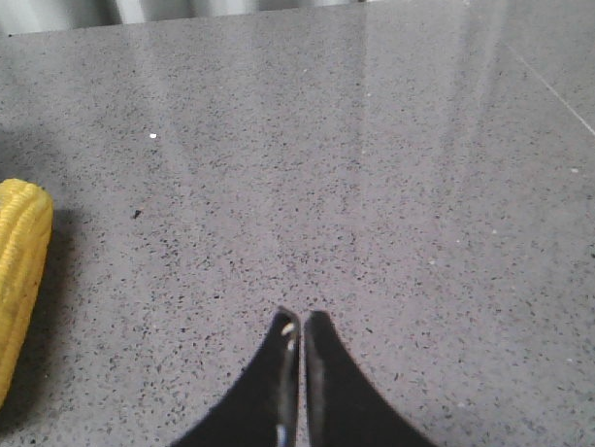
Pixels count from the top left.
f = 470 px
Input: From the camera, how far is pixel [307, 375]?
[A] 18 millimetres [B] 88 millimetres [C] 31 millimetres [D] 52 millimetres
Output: [B] 88 millimetres
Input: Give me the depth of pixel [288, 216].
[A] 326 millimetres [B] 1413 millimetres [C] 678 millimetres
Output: [A] 326 millimetres
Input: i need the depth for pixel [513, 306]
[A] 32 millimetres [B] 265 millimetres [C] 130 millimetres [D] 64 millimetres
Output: [B] 265 millimetres
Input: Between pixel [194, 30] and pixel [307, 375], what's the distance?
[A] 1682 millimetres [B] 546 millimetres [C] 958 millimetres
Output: [B] 546 millimetres
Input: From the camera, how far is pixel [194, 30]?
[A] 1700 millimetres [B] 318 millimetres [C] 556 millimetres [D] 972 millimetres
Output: [C] 556 millimetres
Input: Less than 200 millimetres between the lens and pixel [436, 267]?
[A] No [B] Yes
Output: [A] No
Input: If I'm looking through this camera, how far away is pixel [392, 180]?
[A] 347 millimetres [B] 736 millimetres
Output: [A] 347 millimetres
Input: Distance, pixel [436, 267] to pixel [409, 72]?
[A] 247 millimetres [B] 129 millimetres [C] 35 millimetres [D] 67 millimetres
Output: [A] 247 millimetres
